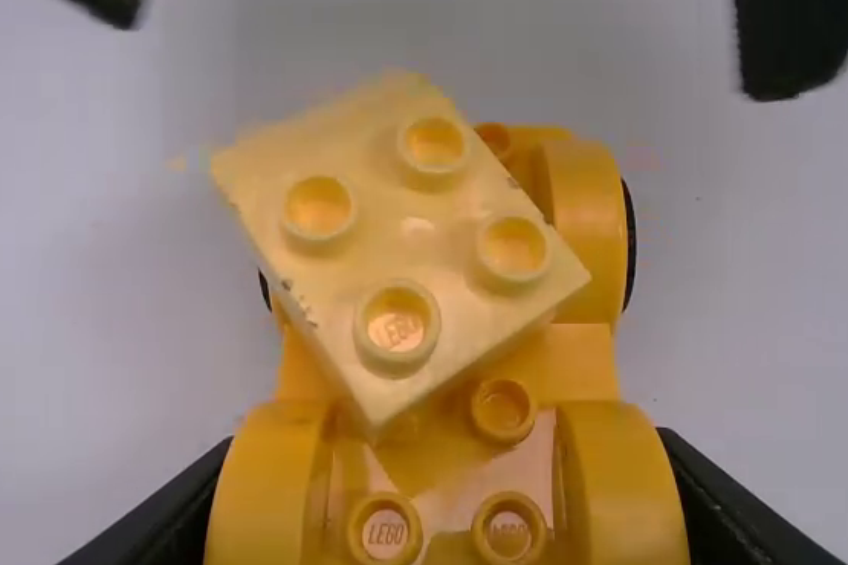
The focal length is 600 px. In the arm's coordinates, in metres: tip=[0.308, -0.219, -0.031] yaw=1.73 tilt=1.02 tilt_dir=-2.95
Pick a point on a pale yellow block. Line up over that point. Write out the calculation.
Pale yellow block: pixel (399, 260)
Going straight down, the gripper lands at: (447, 466)
Gap right in the picture ≈ -0.004 m
Gap up in the picture ≈ 0.016 m
Picture right, in the arm's axes = (cos(yaw), sin(yaw)) = (cos(1.73), sin(1.73)) = (-0.159, 0.987)
Picture up, in the arm's axes = (-sin(yaw), cos(yaw)) = (-0.987, -0.159)
Move = gap right * picture right + gap up * picture up = -0.004 * (-0.159, 0.987) + 0.016 * (-0.987, -0.159) = (-0.015, -0.006) m
Target = tip + move = (0.308, -0.219) + (-0.015, -0.006) = (0.293, -0.225) m
Distance to move = sqrt((-0.015)^2 + (-0.006)^2) = 0.016 m
Lined up to begin with (within 0.02 m)? 0.016 < 0.02, so yes
